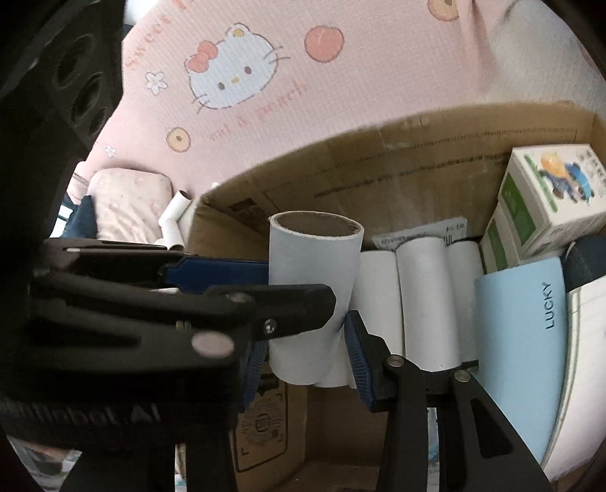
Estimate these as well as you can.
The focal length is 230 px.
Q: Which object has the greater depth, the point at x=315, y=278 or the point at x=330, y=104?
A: the point at x=330, y=104
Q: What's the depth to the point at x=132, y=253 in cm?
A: about 8.1 centimeters
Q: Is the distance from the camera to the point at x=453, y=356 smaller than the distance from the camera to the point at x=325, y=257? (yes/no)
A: no
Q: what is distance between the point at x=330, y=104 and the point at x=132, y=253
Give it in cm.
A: about 36.4 centimeters
